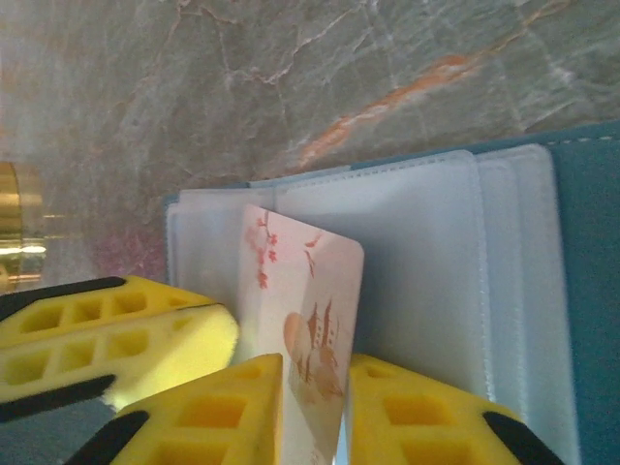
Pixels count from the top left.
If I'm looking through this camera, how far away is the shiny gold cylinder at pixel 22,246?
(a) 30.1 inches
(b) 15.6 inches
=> (b) 15.6 inches
